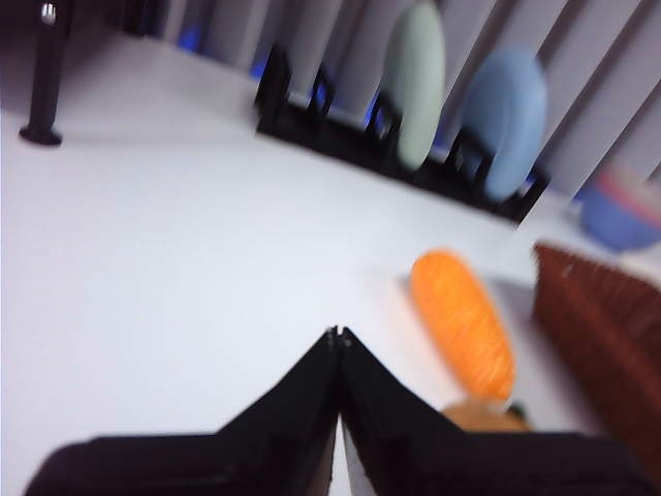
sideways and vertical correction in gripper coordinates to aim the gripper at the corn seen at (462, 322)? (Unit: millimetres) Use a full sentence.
The in-plane displacement from the gripper axis to the corn seen at (462, 322) amounts to 87mm right and 93mm down.
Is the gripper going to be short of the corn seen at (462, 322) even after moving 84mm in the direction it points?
yep
